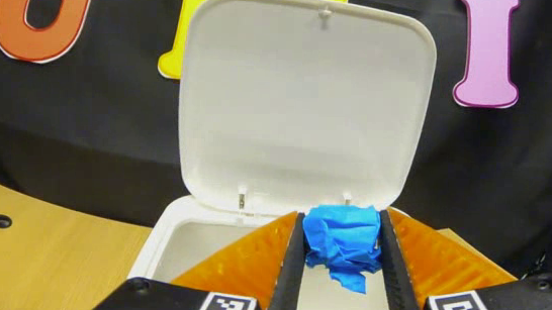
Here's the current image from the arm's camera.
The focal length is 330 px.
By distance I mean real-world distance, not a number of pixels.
### Next, the distance between pixel 177,41 and pixel 501,60.
About 60.6 centimeters, straight-line.

### Next, the distance between pixel 441,292 and pixel 315,203.
About 16.9 centimeters, straight-line.

### Next, the distance between pixel 327,180 and pixel 138,113.
About 39.8 centimeters, straight-line.

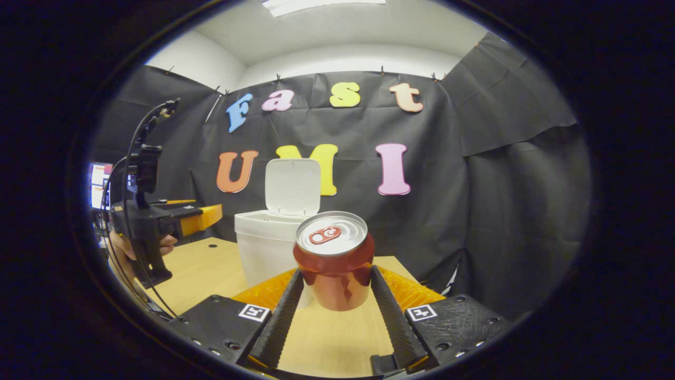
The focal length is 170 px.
### Next, the distance between pixel 411,212 and pixel 239,145.
About 113.6 centimeters, straight-line.

### Next, the distance between pixel 240,172 and pixel 321,315.
About 96.1 centimeters, straight-line.

### Next, the distance between pixel 357,70 and pixel 434,255.
About 144.0 centimeters, straight-line.

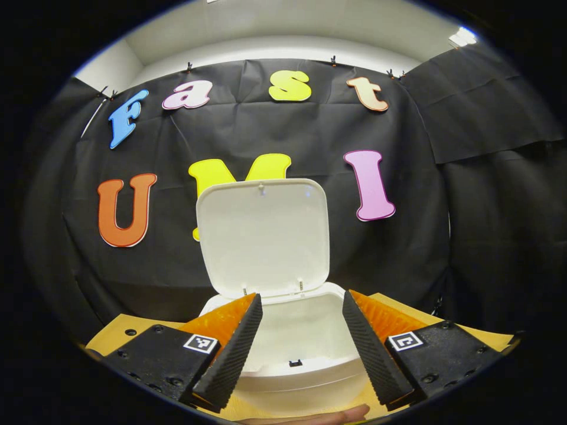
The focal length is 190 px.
### Next, the distance between pixel 241,259 and pixel 174,156.
About 51.2 centimeters, straight-line.

### Next, the distance between pixel 332,227 and pixel 439,261.
About 57.0 centimeters, straight-line.

### Next, the distance between pixel 341,195 and pixel 193,211.
About 46.6 centimeters, straight-line.

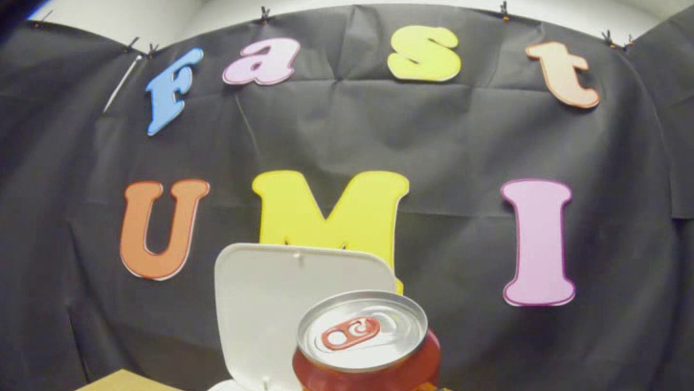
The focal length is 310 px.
### Next, the distance between pixel 349,276 and pixel 192,315.
About 58.7 centimeters, straight-line.

### Next, the distance between pixel 229,70 and pixel 596,259.
About 114.9 centimeters, straight-line.

### Next, the distance between pixel 362,214 and pixel 392,380.
About 56.0 centimeters, straight-line.

